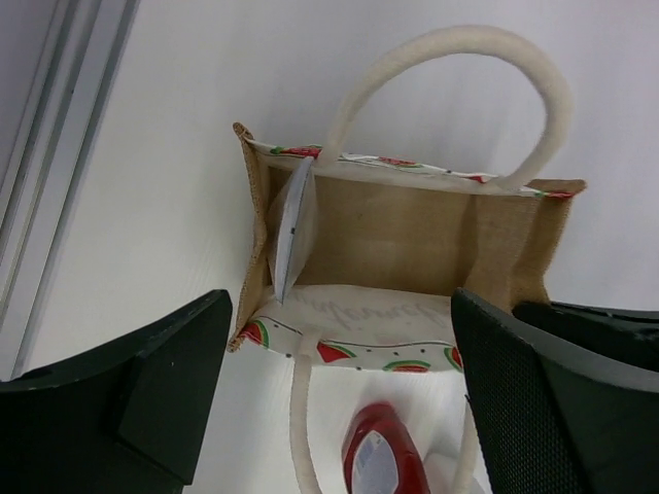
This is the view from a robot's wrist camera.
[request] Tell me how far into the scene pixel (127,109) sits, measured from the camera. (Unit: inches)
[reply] About 15 inches
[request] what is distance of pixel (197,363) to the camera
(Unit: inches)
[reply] About 5 inches
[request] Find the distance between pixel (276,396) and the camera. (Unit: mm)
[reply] About 397 millimetres
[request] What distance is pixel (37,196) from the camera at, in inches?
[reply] About 15 inches
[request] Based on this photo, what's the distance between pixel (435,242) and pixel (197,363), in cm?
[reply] About 31 centimetres
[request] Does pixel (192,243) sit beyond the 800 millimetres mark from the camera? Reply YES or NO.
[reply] NO
